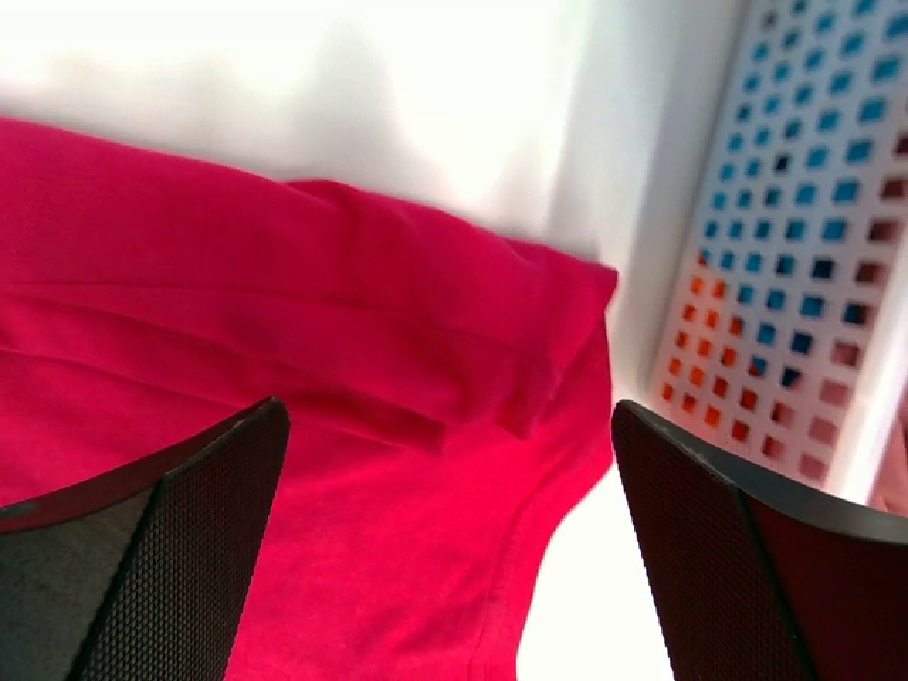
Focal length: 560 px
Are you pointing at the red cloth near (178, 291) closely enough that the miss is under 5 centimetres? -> no
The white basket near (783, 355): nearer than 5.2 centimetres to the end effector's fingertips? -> no
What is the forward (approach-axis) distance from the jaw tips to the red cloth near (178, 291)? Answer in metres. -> That'd be 0.010 metres.
